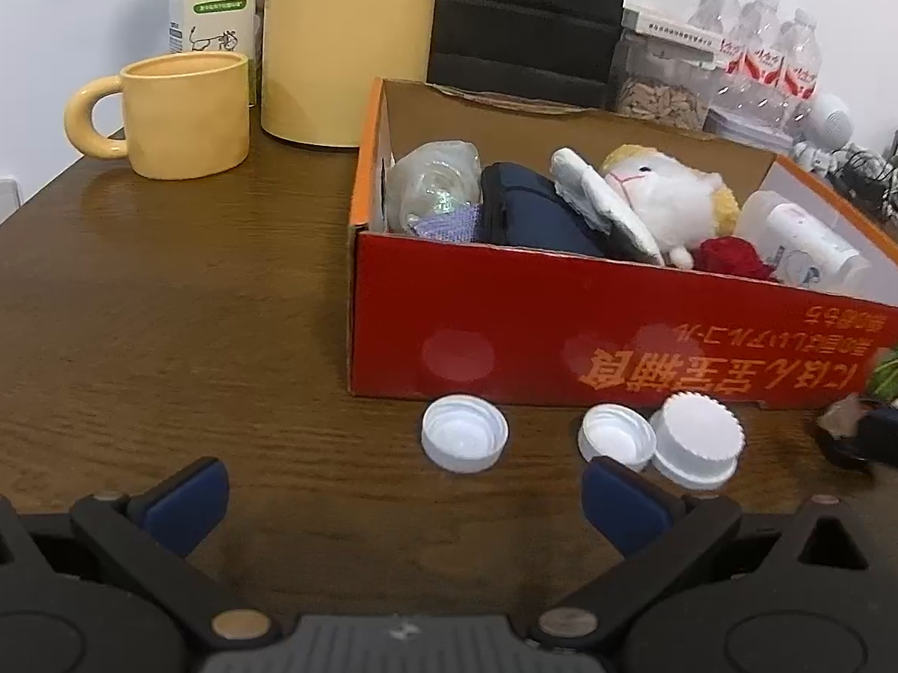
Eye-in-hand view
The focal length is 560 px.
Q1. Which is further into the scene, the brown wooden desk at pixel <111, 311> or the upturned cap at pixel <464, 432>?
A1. The brown wooden desk.

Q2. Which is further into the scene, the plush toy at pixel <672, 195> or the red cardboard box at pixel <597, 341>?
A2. The plush toy.

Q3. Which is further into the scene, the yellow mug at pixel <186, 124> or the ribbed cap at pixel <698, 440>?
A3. The yellow mug.

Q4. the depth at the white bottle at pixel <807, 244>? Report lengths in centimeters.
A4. 24.8 centimeters.

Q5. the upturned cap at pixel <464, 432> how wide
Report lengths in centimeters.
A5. 3.1 centimeters.

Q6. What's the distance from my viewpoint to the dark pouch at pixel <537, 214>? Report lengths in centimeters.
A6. 22.1 centimeters.

